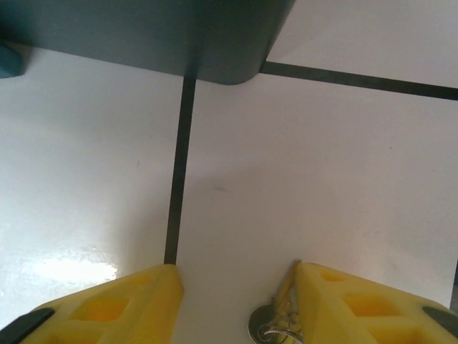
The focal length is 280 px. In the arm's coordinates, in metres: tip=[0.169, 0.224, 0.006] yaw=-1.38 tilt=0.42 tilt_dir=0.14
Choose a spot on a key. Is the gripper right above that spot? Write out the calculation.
Key: pixel (283, 301)
Where the gripper would land: (234, 278)
Error right in the image ≈ 0.017 m
Error up in the image ≈ -0.009 m
Image right, in the arm's axes = (cos(yaw), sin(yaw)) = (cos(-1.38), sin(-1.38)) = (0.190, -0.982)
Image up, in the arm's axes = (-sin(yaw), cos(yaw)) = (0.982, 0.190)
Move = error right × image right + error up × image up = 0.017 × (0.190, -0.982) + (-0.009) × (0.982, 0.190) = (-0.006, -0.018) m
Goal = tip + move = (0.169, 0.224) + (-0.006, -0.018) = (0.163, 0.206) m
Distance to move = √((-0.006)² + (-0.018)²) = 0.019 m
Lined up (within 0.02 m)? 0.019 < 0.02, so yes
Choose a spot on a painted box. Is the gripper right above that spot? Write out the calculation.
Painted box: pixel (179, 36)
Where the gripper would land: (234, 278)
Error right in the image ≈ -0.011 m
Error up in the image ≈ 0.065 m
Image right, in the arm's axes = (cos(yaw), sin(yaw)) = (cos(-1.38), sin(-1.38)) = (0.190, -0.982)
Image up, in the arm's axes = (-sin(yaw), cos(yaw)) = (0.982, 0.190)
Move = error right × image right + error up × image up = -0.011 × (0.190, -0.982) + 0.065 × (0.982, 0.190) = (0.062, 0.023) m
Goal = tip + move = (0.169, 0.224) + (0.062, 0.023) = (0.231, 0.247) m
Distance to move = √(0.062² + 0.023²) = 0.066 m
Lined up (within 0.02 m)? 0.066 ≥ 0.02, so no
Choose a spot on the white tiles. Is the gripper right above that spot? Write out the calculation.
White tiles: pixel (321, 179)
Where the gripper would land: (234, 278)
Error right in the image ≈ 0.030 m
Error up in the image ≈ 0.032 m
Image right, in the arm's axes = (cos(yaw), sin(yaw)) = (cos(-1.38), sin(-1.38)) = (0.190, -0.982)
Image up, in the arm's axes = (-sin(yaw), cos(yaw)) = (0.982, 0.190)
Move = error right × image right + error up × image up = 0.030 × (0.190, -0.982) + 0.032 × (0.982, 0.190) = (0.037, -0.023) m
Goal = tip + move = (0.169, 0.224) + (0.037, -0.023) = (0.206, 0.201) m
Distance to move = √(0.037² + (-0.023)²) = 0.044 m
Lined up (within 0.02 m)? 0.044 ≥ 0.02, so no
